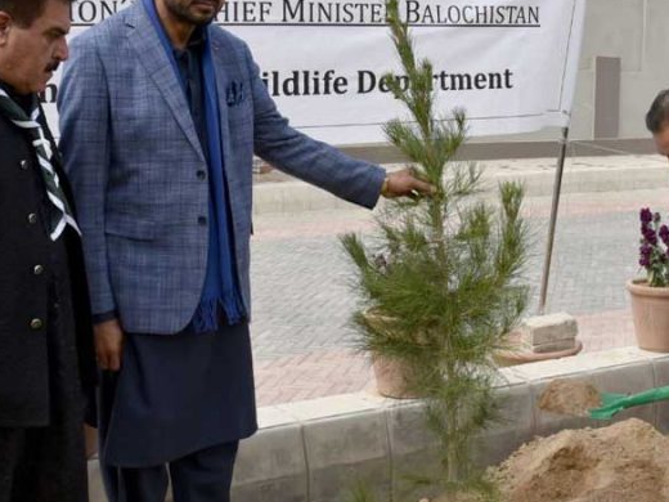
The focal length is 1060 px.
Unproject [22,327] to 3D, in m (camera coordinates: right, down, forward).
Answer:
(-0.67, 0.17, 2.37)

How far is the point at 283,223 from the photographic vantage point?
11284mm

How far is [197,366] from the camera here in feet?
9.42

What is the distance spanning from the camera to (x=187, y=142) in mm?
2772

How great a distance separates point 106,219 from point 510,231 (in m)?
1.07

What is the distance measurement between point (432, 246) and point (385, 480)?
3.93ft

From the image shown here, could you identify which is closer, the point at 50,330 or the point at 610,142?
the point at 50,330

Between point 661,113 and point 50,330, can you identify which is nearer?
point 50,330

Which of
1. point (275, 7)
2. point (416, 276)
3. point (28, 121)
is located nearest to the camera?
point (28, 121)

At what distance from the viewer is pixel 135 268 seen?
277 centimetres

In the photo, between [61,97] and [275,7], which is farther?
[275,7]

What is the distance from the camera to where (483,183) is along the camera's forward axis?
3047mm

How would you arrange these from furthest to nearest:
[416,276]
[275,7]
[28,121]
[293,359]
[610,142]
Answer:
[610,142] > [293,359] > [275,7] > [416,276] > [28,121]

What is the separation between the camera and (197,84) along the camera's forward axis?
2871mm

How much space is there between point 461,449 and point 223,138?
3.72 feet

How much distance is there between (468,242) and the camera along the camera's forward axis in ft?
9.52

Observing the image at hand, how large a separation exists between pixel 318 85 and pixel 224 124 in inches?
56.6

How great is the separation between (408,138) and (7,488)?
4.30ft

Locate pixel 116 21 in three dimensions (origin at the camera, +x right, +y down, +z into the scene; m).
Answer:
(-0.56, -0.59, 2.77)

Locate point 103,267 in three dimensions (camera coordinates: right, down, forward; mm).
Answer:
(-582, 40, 2744)

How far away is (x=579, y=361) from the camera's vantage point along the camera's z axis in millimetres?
4354

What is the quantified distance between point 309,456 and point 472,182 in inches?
47.8

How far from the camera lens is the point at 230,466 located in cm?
308
